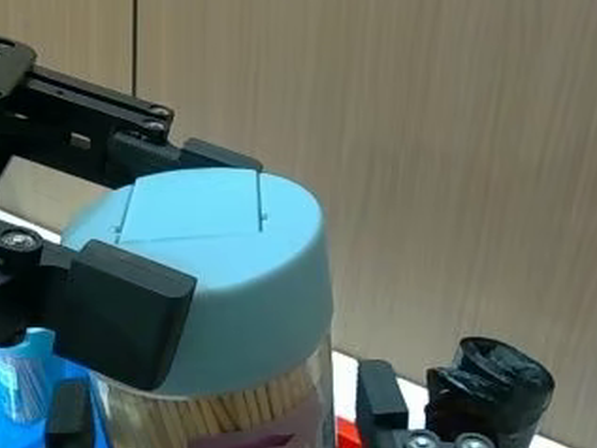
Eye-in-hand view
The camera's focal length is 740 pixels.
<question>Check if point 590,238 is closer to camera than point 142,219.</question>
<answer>nope</answer>
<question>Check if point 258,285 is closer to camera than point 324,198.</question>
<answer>yep</answer>
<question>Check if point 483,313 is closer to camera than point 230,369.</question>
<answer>nope</answer>
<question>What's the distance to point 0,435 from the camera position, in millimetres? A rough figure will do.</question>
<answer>512</answer>
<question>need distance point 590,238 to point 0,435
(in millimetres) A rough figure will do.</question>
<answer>425</answer>
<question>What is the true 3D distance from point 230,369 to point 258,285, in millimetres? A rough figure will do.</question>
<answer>15</answer>
